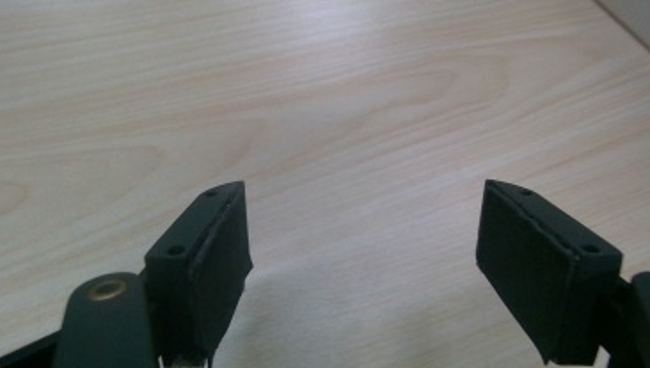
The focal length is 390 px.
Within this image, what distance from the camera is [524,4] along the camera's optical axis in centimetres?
22.3

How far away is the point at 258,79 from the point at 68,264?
0.111 meters

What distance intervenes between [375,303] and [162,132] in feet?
0.377

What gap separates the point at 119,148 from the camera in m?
0.164

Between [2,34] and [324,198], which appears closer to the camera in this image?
[324,198]

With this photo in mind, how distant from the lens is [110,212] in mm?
150

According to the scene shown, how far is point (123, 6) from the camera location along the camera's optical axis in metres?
0.205

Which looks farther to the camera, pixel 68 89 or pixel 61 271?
pixel 68 89

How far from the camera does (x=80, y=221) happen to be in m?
0.147

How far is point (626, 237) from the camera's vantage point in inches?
6.09

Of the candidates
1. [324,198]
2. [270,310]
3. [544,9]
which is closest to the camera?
[270,310]

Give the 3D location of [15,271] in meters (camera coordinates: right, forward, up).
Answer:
(-0.111, 0.137, -0.031)

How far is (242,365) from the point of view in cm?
12.8

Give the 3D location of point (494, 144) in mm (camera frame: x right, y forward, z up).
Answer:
(77, 175, 18)

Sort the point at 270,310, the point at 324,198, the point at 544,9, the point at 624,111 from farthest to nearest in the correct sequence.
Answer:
the point at 544,9, the point at 624,111, the point at 324,198, the point at 270,310

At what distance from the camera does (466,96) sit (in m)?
0.188

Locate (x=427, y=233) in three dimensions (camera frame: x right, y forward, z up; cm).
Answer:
(4.1, 15.3, -2.0)

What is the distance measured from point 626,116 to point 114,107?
24.1 centimetres

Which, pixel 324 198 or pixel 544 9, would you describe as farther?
pixel 544 9

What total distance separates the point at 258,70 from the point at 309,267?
10.1 centimetres

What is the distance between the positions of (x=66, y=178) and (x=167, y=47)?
80 millimetres

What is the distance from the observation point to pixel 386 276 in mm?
145

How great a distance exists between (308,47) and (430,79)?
64mm
